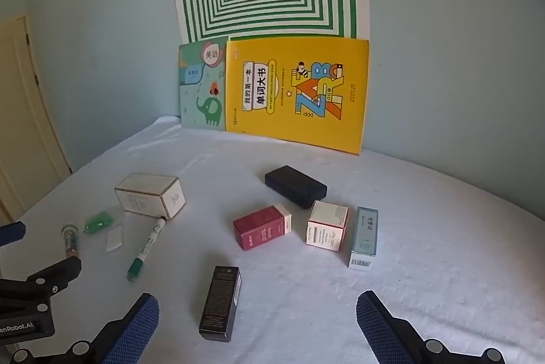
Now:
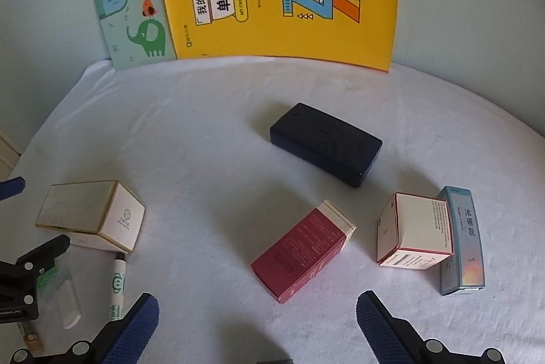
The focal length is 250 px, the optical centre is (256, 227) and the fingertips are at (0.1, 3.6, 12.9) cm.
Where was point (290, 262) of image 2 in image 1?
[251, 222]
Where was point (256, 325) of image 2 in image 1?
[226, 258]
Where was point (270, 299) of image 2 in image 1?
[239, 248]
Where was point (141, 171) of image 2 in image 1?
[187, 186]
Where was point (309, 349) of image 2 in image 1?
[252, 275]
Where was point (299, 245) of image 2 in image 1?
[258, 217]
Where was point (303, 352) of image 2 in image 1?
[248, 276]
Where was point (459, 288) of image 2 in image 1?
[351, 251]
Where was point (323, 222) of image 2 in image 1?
[274, 210]
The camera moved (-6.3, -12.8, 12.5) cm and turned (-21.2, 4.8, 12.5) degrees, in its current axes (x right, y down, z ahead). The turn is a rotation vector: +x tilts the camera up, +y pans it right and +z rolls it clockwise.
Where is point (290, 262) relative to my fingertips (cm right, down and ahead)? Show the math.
In image 1: (251, 222)
Lens distortion: small
With the camera's turn undone = (251, 222) rotated by (21.2, -4.8, -12.5) degrees = (217, 128)
Shift in y = 128 - 262 = -134 px
Pixels from centre = 128 - 227 = -99 px
Depth = (focal length * move down - pixels from centre * move ahead) / shift = (250 * (-12.8) - (-99) * 12.5) / (-134) = (-3200 - (-1237.5)) / (-134) = -1962.5 / (-134) = 14.6 cm
Right of the camera = (x - centre x) * depth / focal length = (290 - 256) * 14.6 / 250 = 2.0 cm
Down from the camera = (y - centre y) * depth / focal length = (262 - 227) * 14.6 / 250 = 2.0 cm
From the fingertips = (right, down, depth) - fingertips = (2.0, 2.0, 14.6) - (0.1, 3.6, 12.9) = (1.9, -1.6, 1.7) cm
Between the fingers? no
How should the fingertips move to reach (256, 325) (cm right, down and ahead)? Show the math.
In image 1: (226, 258)
Lens distortion: small
With the camera's turn undone = (226, 258) rotated by (21.2, -4.8, -12.5) degrees = (201, 173)
Shift in y = 173 - 325 = -152 px
Pixels from centre = 173 - 227 = -54 px
Depth = (focal length * move down - pixels from centre * move ahead) / shift = (250 * (-12.8) - (-54) * 12.5) / (-152) = (-3200 - (-675)) / (-152) = -2525 / (-152) = 16.6 cm
Right of the camera ~ -0.1 cm
Down from the camera ~ 6.9 cm
From the fingertips = (right, down, depth) - fingertips = (-0.1, 6.9, 16.6) - (0.1, 3.6, 12.9) = (-0.2, 3.3, 3.7) cm
Between the fingers? no
